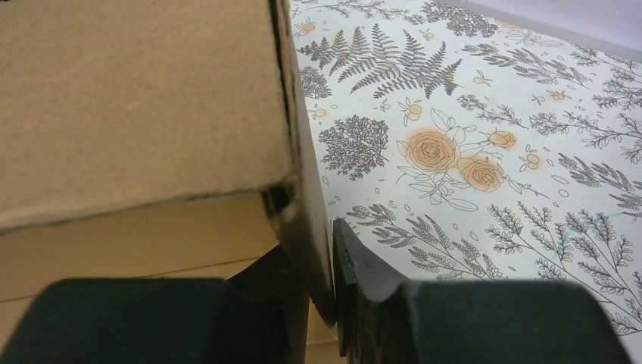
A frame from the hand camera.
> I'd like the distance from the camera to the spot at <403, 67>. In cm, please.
Roughly 30.5 cm
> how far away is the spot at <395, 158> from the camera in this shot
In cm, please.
Roughly 25.6 cm
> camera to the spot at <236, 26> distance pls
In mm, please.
Roughly 62 mm
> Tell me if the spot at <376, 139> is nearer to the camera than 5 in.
No
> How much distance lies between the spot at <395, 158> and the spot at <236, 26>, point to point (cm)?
Roughly 20.7 cm
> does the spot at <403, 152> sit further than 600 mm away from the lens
No
